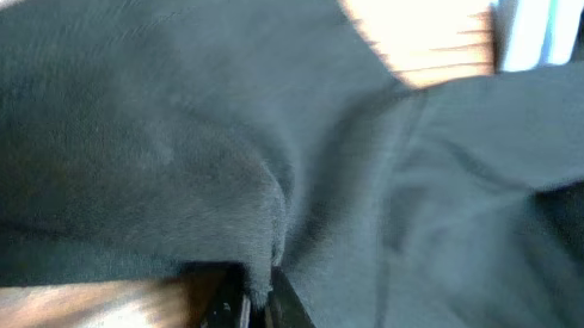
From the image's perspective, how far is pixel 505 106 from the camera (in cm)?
20.7

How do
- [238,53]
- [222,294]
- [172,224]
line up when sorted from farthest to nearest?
[238,53] > [172,224] > [222,294]

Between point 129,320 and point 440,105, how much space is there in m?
0.159

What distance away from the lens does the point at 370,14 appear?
6.72 inches

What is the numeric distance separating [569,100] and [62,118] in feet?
0.785

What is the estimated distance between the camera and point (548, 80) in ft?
0.712

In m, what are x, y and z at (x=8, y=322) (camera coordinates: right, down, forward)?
(-0.063, 0.036, 0.082)

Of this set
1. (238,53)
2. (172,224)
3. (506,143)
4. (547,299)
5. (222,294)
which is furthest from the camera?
(547,299)

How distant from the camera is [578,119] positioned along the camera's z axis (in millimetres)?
214

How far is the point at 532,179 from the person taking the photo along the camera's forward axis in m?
0.202

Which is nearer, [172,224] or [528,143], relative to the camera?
[172,224]

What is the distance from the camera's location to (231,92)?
117 millimetres

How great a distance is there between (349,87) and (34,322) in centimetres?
12.7

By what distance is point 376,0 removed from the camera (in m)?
0.175

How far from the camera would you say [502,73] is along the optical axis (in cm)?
24.2

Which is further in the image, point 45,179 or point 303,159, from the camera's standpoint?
point 303,159

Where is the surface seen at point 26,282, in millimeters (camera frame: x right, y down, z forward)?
(-58, 26, 81)

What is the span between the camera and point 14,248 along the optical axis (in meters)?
0.079

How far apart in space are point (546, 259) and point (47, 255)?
256 millimetres

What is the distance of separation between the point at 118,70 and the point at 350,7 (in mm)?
104

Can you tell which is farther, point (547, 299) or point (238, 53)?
point (547, 299)

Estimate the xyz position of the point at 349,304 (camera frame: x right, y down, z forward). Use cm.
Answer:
(1.8, 4.5, 13.0)

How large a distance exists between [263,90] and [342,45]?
0.046 m
